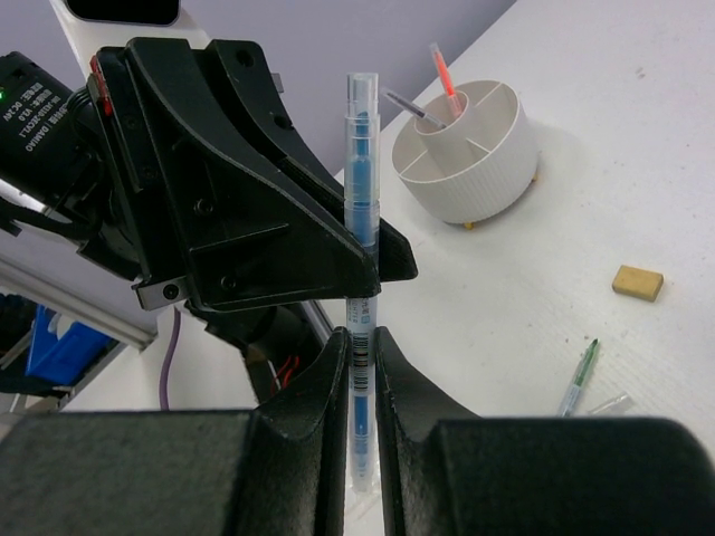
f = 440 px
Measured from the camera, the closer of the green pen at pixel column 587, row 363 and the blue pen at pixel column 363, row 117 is the blue pen.
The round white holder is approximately 0.134 m in width.
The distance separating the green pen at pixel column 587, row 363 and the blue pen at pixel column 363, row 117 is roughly 0.326 m.
